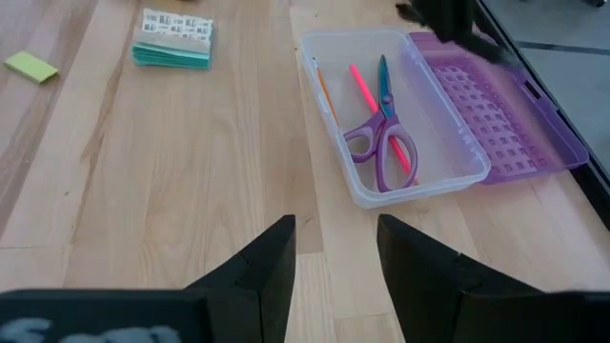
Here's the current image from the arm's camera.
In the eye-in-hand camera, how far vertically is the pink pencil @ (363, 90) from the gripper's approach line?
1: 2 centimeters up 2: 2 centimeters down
1
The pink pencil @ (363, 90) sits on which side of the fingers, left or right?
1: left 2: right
2
